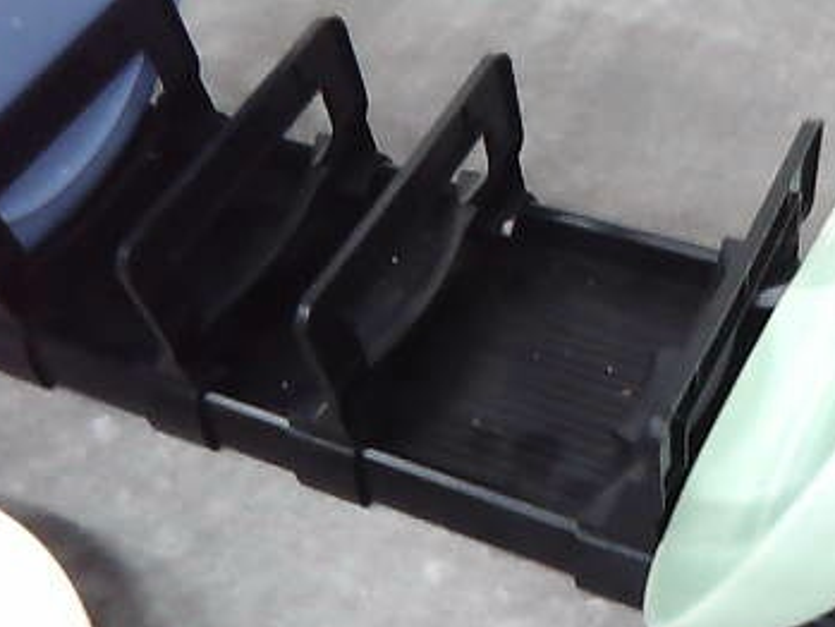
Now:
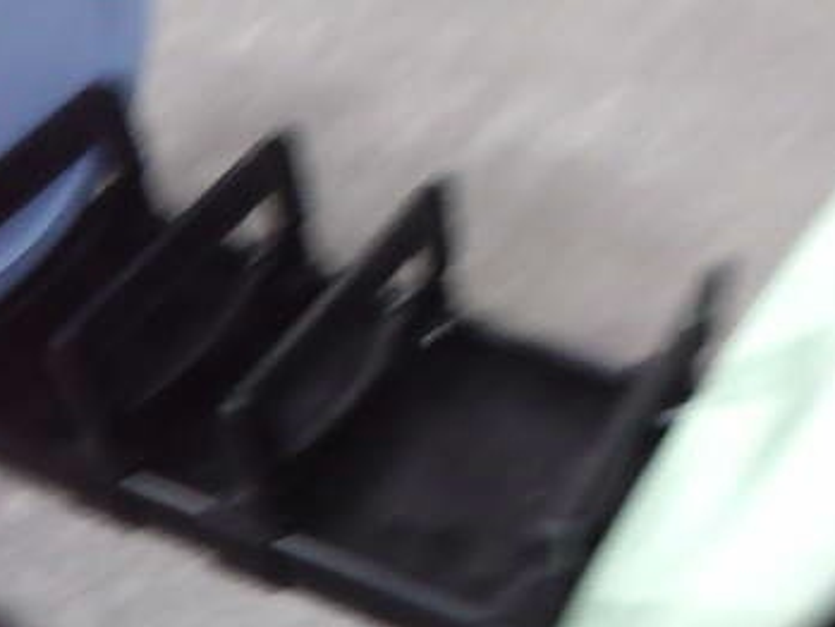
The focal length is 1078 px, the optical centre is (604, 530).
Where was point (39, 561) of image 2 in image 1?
[129, 484]
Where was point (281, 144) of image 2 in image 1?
[338, 23]
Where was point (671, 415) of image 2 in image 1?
[774, 297]
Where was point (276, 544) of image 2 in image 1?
[365, 455]
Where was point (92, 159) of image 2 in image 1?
[143, 62]
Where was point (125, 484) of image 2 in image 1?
[206, 401]
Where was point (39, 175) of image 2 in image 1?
[92, 79]
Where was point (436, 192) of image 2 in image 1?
[506, 62]
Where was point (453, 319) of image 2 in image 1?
[530, 204]
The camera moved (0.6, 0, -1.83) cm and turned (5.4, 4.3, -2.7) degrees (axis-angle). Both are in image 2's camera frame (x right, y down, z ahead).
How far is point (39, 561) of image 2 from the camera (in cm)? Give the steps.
Same point in image 1: (129, 484)
Lens distortion: small
Corrected for the turn = (129, 484) rotated by (-5.4, -4.3, 2.7) degrees = (30, 561)
Parallax in x = 30 − 39 = -9 px, too small to triangulate
Estimated depth ≈ 33.9 cm
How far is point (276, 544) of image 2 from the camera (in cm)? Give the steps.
Same point in image 1: (365, 455)
Lens distortion: small
Corrected for the turn = (365, 455) rotated by (-5.4, -4.3, 2.7) degrees = (281, 543)
Parallax in x = 281 − 276 = 5 px, too small to triangulate
Estimated depth ≈ 31.6 cm
